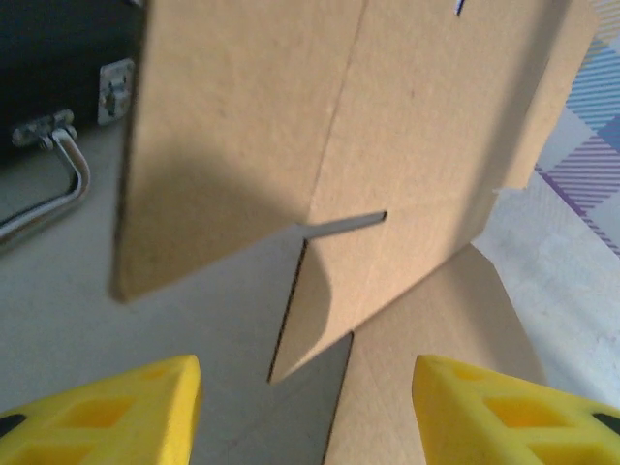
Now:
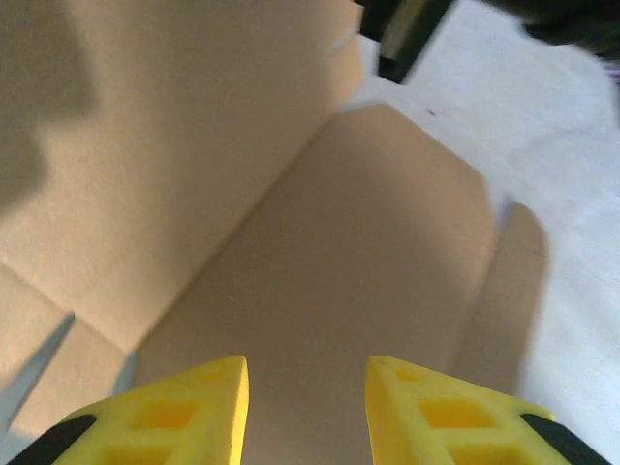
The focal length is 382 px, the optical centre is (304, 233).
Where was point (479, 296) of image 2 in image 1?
[509, 303]
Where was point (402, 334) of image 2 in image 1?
[478, 330]
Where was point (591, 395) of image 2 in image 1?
[593, 364]
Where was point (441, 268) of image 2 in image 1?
[482, 286]
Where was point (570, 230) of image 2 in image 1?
[541, 257]
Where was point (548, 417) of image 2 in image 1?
on the gripper
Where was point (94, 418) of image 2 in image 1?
on the gripper
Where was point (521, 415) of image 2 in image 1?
on the gripper
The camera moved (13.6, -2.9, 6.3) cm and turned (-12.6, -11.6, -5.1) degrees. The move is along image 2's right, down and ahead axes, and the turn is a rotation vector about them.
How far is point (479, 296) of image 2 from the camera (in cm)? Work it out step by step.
Match in image 1: (509, 303)
Lens distortion: small
With the camera's turn undone = (509, 303) rotated by (12.6, 11.6, 5.1) degrees = (611, 246)
Shift in x = 611 − 479 = 132 px
Pixels from centre = 611 − 304 = 307 px
Depth = (focal length × move right − pixels from centre × move ahead) / shift = (382 × 13.6 − 307 × 6.3) / 132 = (5195.2 − 1934.1) / 132 = 3261.1 / 132 = 24.7 cm
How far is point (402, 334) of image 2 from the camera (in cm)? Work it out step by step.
Match in image 1: (478, 330)
Lens distortion: small
With the camera's turn undone = (478, 330) rotated by (12.6, 11.6, 5.1) degrees = (566, 270)
Shift in x = 566 − 402 = 164 px
Pixels from centre = 566 − 304 = 262 px
Depth = (focal length × move right − pixels from centre × move ahead) / shift = (382 × 13.6 − 262 × 6.3) / 164 = (5195.2 − 1650.6) / 164 = 3544.6 / 164 = 21.6 cm
